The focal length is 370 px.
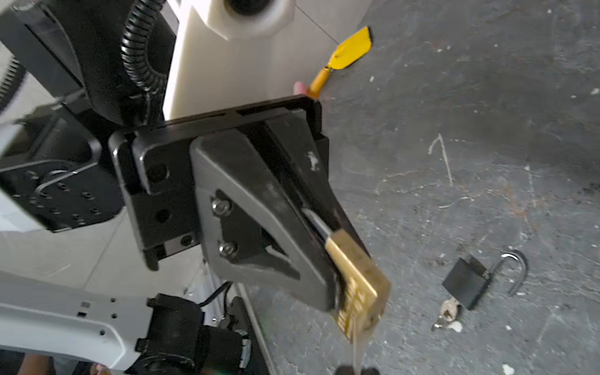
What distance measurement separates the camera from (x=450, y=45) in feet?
1.427

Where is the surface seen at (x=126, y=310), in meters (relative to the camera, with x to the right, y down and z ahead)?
(-0.188, 0.128, 0.450)

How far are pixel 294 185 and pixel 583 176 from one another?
0.239 meters

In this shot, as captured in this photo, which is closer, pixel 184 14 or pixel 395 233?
pixel 184 14

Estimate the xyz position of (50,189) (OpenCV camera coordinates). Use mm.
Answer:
(-151, 0, 255)

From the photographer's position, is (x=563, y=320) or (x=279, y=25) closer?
(x=279, y=25)

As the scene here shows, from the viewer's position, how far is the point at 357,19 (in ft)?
2.505

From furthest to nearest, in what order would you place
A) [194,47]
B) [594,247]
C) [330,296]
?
1. [594,247]
2. [194,47]
3. [330,296]

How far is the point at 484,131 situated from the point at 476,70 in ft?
0.272

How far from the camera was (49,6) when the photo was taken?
0.184 meters

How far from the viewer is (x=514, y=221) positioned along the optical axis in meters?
0.283

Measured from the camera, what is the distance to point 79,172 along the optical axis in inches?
9.60

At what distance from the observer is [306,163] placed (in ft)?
0.509

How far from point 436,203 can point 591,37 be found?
19.8cm

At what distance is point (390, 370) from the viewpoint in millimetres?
332

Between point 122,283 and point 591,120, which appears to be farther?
point 122,283

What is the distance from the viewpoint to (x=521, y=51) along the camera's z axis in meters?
0.342

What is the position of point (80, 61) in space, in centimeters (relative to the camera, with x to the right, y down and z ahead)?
(-10.6, -6.0, 20.0)

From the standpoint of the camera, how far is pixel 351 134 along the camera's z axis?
545mm

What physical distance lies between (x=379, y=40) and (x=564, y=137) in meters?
0.381

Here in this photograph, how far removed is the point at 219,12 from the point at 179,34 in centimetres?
2.6

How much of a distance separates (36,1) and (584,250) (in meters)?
0.348

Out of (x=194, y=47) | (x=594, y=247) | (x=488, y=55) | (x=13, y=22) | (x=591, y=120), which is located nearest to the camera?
(x=194, y=47)
